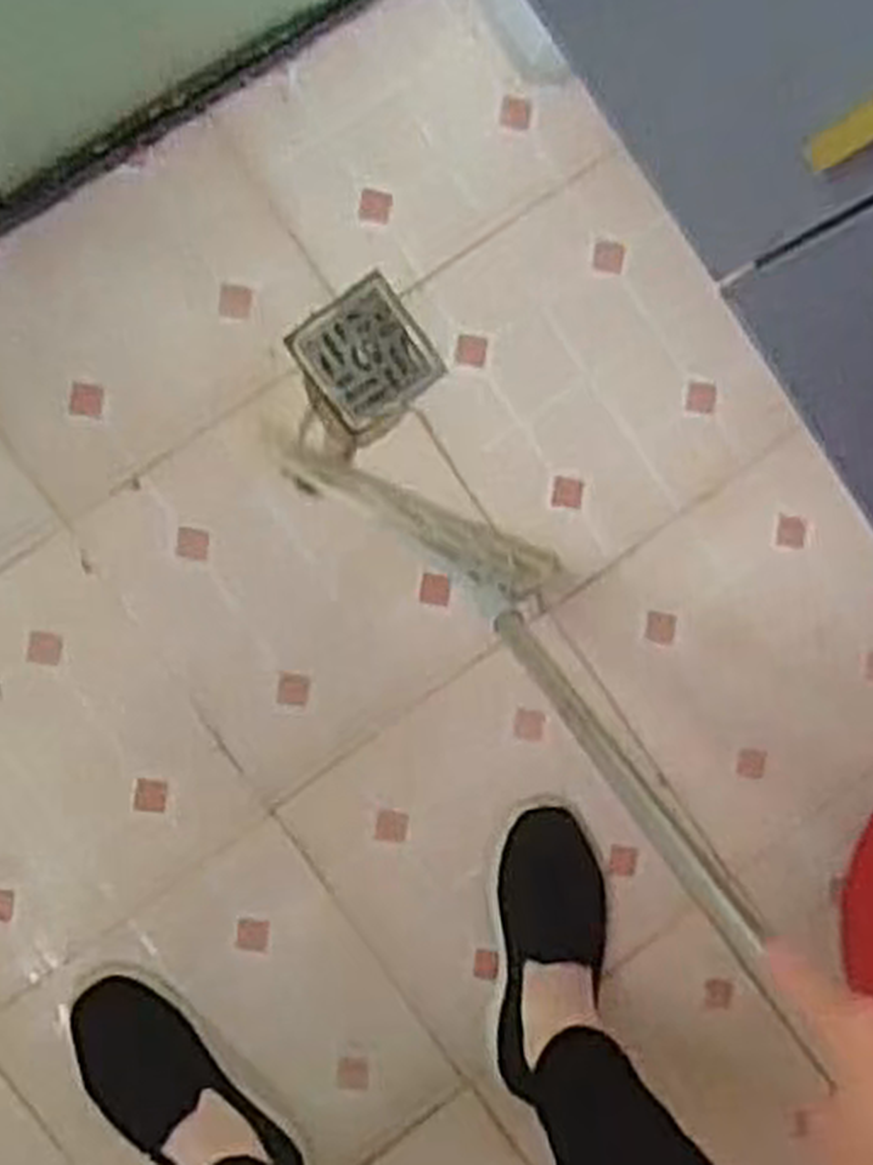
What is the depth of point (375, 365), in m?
1.059
